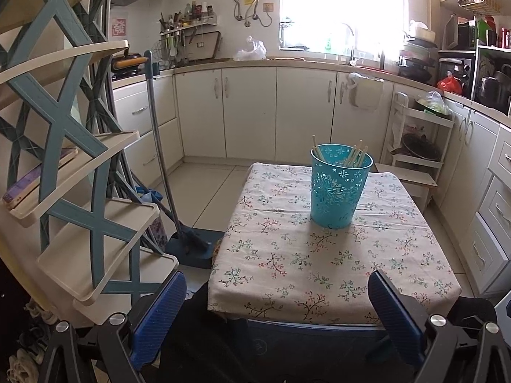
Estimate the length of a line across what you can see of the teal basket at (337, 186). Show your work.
Actual size ≈ 19.8 cm
Edge pixels: (341, 144), (341, 228)
Size in pixels = 228 − 144 = 84 px
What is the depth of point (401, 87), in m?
1.124
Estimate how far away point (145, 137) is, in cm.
120.4
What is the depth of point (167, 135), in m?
1.433
